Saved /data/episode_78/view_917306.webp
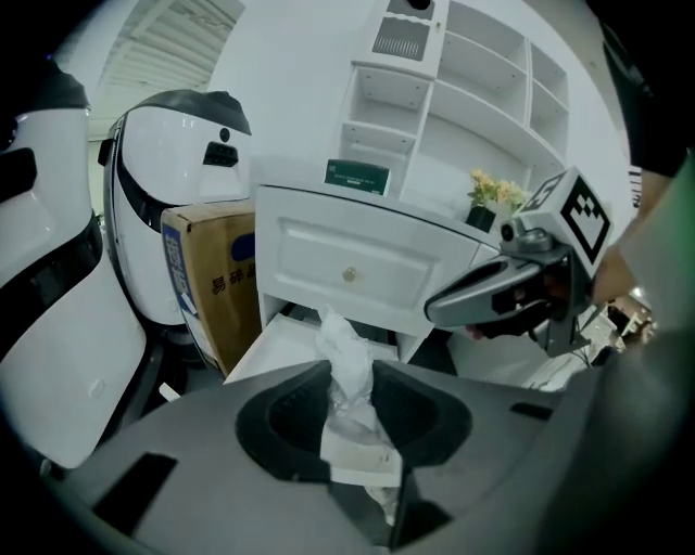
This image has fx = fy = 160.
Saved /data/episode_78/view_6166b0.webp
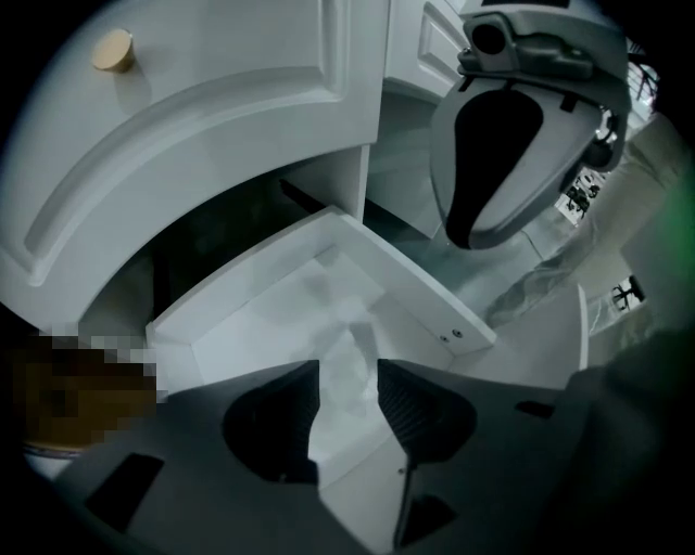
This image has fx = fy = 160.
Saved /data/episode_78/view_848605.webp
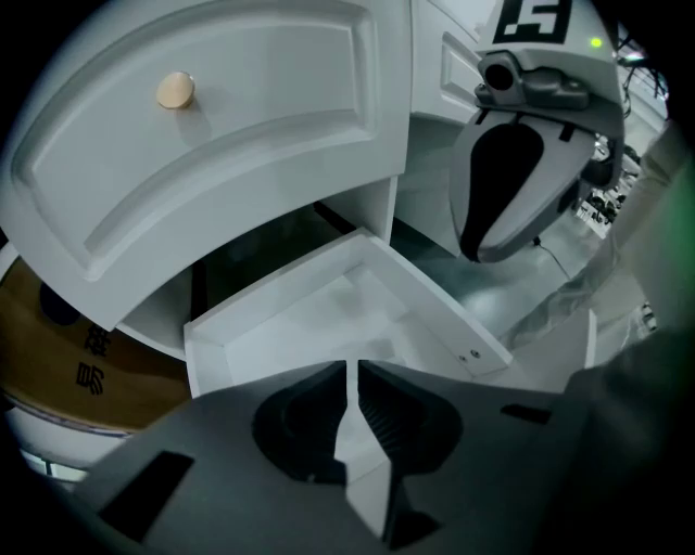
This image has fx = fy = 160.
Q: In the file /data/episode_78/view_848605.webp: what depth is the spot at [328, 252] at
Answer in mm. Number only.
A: 274
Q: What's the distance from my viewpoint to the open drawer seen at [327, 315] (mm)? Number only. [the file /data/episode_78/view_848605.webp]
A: 287
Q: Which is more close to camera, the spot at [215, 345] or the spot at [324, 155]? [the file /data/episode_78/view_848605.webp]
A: spot at [324, 155]
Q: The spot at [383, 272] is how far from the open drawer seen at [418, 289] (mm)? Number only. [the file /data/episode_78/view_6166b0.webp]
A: 62
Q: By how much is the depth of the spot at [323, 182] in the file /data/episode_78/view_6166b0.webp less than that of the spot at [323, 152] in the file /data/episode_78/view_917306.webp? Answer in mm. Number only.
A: 441
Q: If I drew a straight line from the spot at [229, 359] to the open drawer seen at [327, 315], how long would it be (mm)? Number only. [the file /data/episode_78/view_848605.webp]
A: 197
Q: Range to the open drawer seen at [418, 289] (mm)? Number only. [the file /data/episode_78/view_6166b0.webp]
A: 208
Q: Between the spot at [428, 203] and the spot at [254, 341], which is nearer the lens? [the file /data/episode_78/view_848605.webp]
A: spot at [254, 341]
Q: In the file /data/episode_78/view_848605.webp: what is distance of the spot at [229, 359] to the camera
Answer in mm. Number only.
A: 234
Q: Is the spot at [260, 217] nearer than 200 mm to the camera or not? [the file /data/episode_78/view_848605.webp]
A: Yes
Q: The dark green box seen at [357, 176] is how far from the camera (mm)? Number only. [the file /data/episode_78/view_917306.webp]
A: 374
